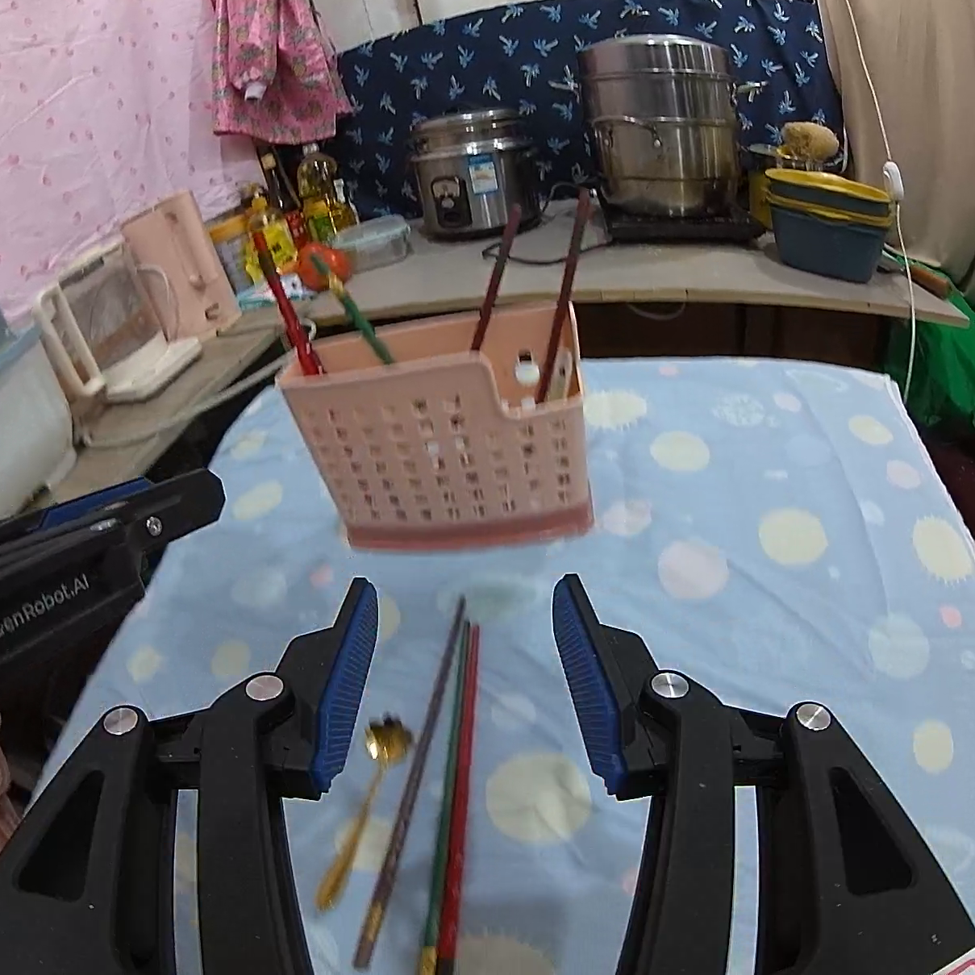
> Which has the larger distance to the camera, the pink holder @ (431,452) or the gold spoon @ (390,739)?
The pink holder, I'd say.
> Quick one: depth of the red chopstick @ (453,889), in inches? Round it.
Close to 7 in.
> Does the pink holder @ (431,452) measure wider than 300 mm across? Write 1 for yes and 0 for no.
0
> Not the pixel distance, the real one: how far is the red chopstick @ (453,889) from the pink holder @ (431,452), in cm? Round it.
About 25 cm.
